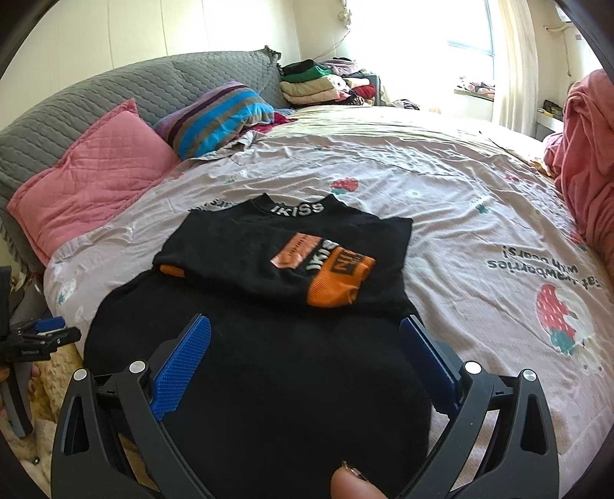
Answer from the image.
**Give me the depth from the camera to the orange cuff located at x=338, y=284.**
0.252 metres

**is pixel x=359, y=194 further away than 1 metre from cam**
no

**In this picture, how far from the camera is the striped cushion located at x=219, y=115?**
0.818 metres

